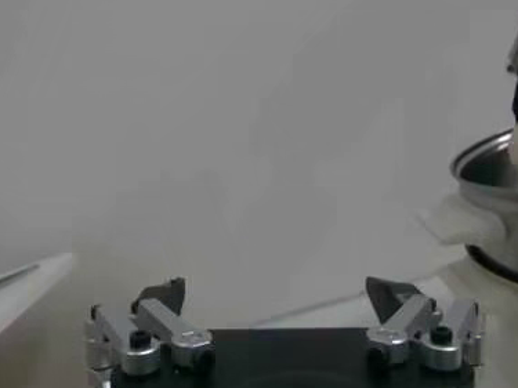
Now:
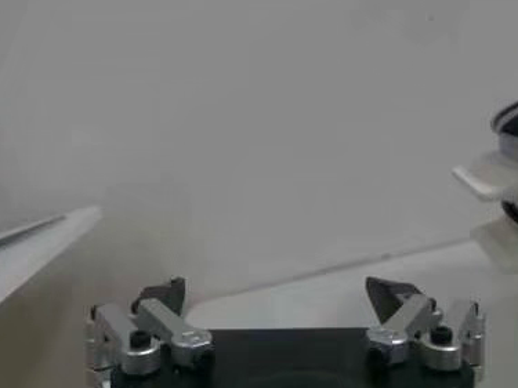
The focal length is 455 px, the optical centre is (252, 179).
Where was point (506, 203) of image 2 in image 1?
[469, 246]
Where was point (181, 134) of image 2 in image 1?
[156, 179]
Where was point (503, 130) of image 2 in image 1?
[461, 175]
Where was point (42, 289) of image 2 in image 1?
[14, 339]
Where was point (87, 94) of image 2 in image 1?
[61, 141]
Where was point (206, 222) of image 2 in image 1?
[182, 266]
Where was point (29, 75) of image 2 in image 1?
[3, 123]
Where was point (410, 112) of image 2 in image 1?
[379, 152]
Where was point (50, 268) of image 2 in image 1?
[23, 317]
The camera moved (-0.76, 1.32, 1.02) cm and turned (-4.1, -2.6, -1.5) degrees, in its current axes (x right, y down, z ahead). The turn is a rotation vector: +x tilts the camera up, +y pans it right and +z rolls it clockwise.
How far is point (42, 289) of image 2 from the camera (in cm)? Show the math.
Match in image 1: (14, 339)
Lens distortion: small
Corrected for the turn = (14, 339) rotated by (4.1, 2.6, 1.5) degrees = (41, 294)
Shift in y = 294 - 289 = 5 px, too small to triangulate
Depth ~ 75.5 cm
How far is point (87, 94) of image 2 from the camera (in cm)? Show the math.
Match in image 1: (61, 141)
Lens distortion: small
Corrected for the turn = (61, 141) rotated by (4.1, 2.6, 1.5) degrees = (85, 104)
Shift in y = 104 - 94 = 10 px
Pixels from centre = 104 - 179 = -75 px
Depth = (focal length * move down - pixels from centre * move ahead) / shift = (455 * 1.32 - (-75) * 1.02) / 10 = (600.6 - (-76.5)) / 10 = 677.1 / 10 = 67.7 cm
